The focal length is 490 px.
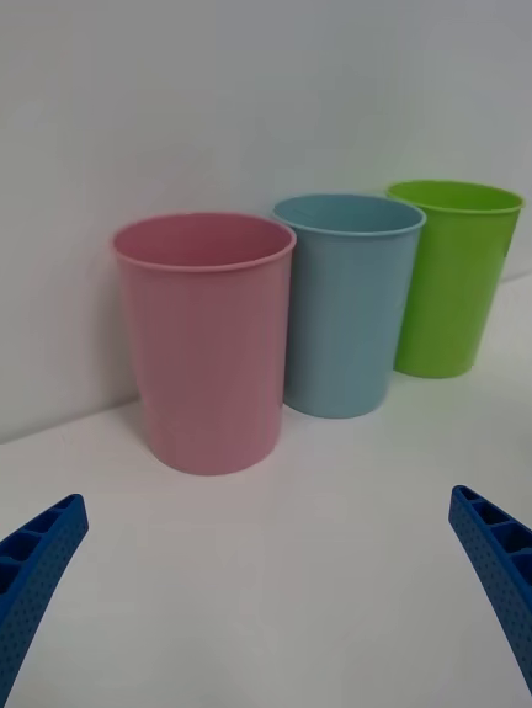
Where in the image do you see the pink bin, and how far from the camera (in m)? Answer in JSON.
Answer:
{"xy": [205, 341], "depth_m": 0.407}

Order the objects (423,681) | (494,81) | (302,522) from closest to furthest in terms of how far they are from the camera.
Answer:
(423,681) → (302,522) → (494,81)

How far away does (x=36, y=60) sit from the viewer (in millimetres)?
401

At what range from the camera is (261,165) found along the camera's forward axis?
0.542 meters

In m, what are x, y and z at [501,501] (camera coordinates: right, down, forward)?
(0.223, 0.140, 0.448)

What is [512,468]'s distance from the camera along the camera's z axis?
488mm

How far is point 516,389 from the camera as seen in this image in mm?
616

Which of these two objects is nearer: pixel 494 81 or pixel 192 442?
pixel 192 442

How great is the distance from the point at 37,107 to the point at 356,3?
346 mm

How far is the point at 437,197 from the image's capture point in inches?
26.06

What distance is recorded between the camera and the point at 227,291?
386 millimetres

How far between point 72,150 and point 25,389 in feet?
0.820

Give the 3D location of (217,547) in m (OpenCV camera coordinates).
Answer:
(-0.042, 0.167, 0.413)

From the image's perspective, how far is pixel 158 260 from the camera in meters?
0.493

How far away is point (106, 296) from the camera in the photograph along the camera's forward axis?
520mm

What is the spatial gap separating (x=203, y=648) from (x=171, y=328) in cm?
24.1

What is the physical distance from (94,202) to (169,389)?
0.649 feet

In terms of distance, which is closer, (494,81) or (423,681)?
(423,681)

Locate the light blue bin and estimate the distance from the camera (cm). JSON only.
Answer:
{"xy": [349, 302], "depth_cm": 48.8}
